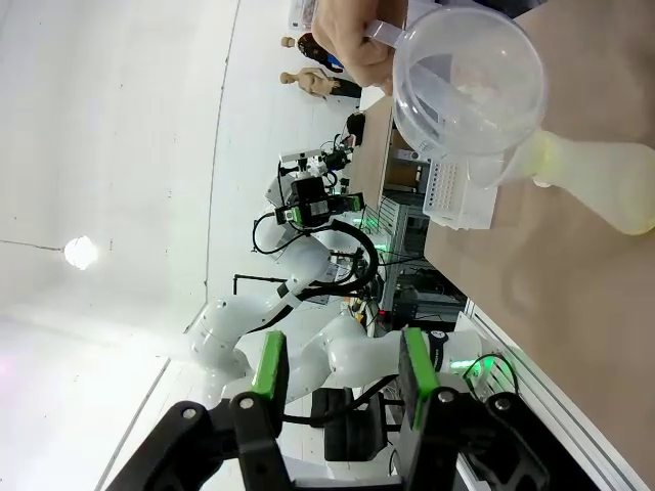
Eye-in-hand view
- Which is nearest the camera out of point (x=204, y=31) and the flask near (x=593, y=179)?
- the flask near (x=593, y=179)
